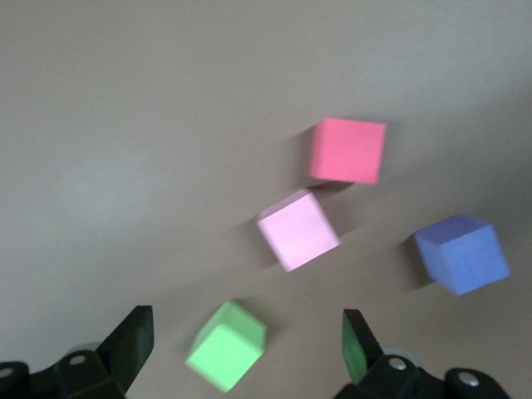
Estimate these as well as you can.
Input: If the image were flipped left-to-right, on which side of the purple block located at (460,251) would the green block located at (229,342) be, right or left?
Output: right
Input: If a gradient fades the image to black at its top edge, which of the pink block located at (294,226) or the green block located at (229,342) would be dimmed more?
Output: the pink block
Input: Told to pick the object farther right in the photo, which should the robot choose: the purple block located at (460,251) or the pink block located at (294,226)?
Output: the purple block
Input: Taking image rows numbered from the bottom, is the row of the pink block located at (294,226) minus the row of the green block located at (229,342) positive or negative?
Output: positive
